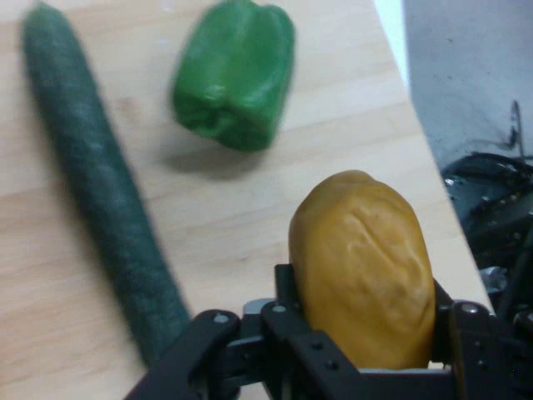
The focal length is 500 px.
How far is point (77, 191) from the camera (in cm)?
28.6
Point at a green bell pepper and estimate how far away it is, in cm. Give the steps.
Position in the image: (234, 74)
Edge pixels: (182, 56), (288, 87)
Size in the image = √((288 - 182)² + (87 - 56)²) = 110 px
Physical size ≈ 6.1 cm
Depth = focal length × physical size / size in the image = 500 × 6.1 / 110 = 27.7 cm
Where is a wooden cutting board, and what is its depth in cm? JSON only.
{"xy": [221, 204], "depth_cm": 31.8}
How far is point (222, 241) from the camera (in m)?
0.31
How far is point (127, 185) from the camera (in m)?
0.29
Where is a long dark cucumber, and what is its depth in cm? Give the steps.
Position in the image: (104, 191)
Edge pixels: (72, 193), (128, 171)
Size in the image = √((128 - 72)² + (193 - 171)²) = 60 px
Physical size ≈ 3.4 cm
Depth = focal length × physical size / size in the image = 500 × 3.4 / 60 = 28.3 cm
